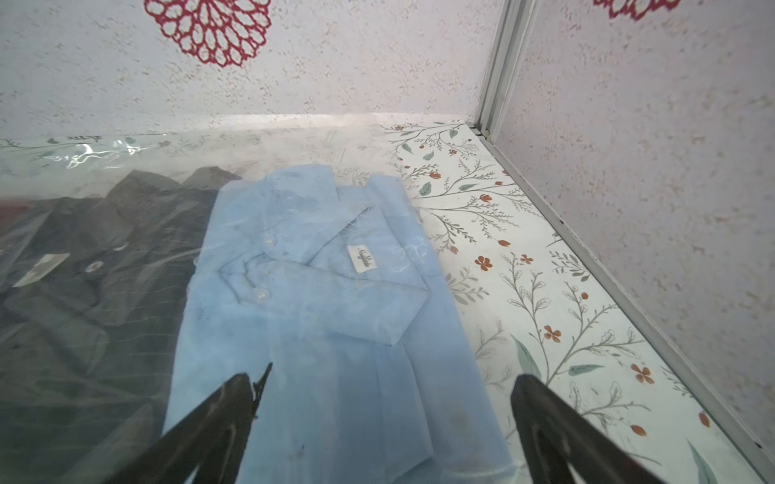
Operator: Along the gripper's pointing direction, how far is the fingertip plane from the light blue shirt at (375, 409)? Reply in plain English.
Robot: Looking down the gripper's axis, the fingertips are behind the light blue shirt at (375, 409) by 0.047m.
